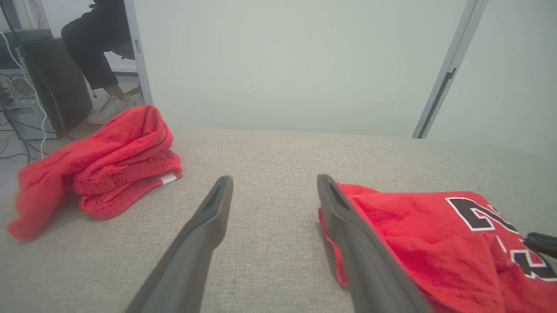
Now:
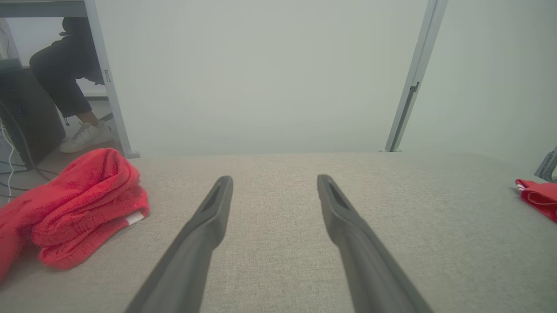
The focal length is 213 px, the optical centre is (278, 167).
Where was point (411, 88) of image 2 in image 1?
[447, 74]
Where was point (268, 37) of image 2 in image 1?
[300, 11]
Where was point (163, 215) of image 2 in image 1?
[194, 178]
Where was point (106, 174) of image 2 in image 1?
[145, 131]
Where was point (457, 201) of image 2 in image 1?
[492, 190]
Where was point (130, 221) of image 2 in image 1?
[164, 181]
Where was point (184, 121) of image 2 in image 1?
[209, 96]
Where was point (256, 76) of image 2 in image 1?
[285, 53]
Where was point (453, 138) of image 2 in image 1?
[485, 131]
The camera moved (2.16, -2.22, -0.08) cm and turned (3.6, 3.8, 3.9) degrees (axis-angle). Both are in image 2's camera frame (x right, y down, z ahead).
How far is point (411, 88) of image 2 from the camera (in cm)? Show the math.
In image 1: (447, 74)
Lens distortion: too large to triangulate
Estimated depth ~ 76.2 cm
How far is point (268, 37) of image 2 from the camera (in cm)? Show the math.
In image 1: (300, 11)
Lens distortion: small
Without the rotation = (300, 11) rotated by (-3.6, -3.8, -3.9) degrees = (275, 30)
Parallax in x = 275 - 268 = 7 px, too small to triangulate
Estimated depth ~ 62.2 cm
